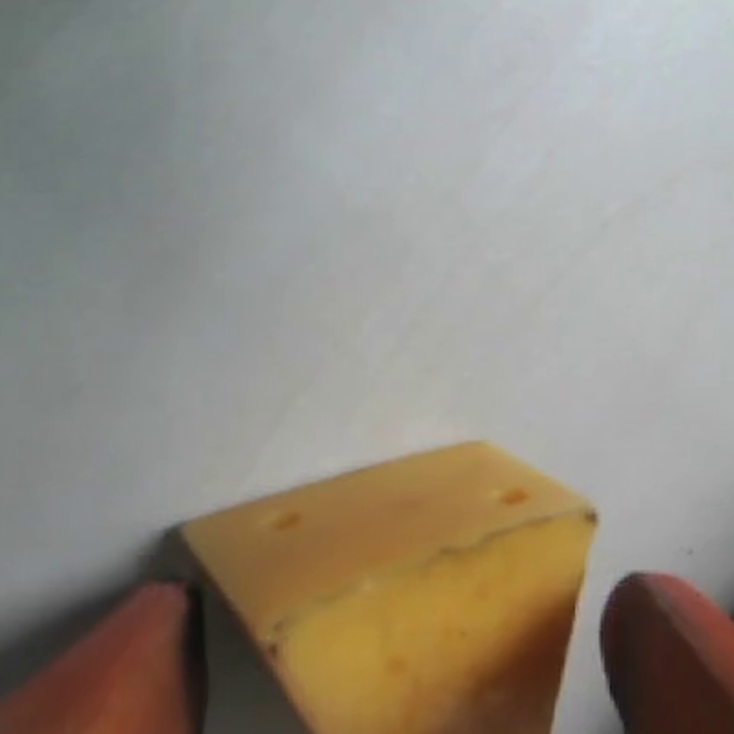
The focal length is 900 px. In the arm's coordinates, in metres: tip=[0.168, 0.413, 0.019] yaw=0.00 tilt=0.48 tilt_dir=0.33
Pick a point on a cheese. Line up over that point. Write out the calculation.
Cheese: at (391, 696)
Going straight down, the gripper lands at: (421, 639)
Error right in the image ≈ -0.008 m
Error up in the image ≈ -0.001 m
Image right, in the arm's axes = (cos(yaw), sin(yaw)) = (cos(0.00), sin(0.00)) = (1.000, 0.000)
Image up, in the arm's axes = (-sin(yaw), cos(yaw)) = (0.000, 1.000)
Move = error right × image right + error up × image up = -0.008 × (1.000, 0.000) + (-0.001) × (0.000, 1.000) = (-0.008, -0.001) m
New position = tip + move = (0.168, 0.413) + (-0.008, -0.001) = (0.160, 0.412) m
Distance to move = √((-0.008)² + (-0.001)²) = 0.008 m
Lined up before the move (within 0.02 m)? 0.008 < 0.02, so yes
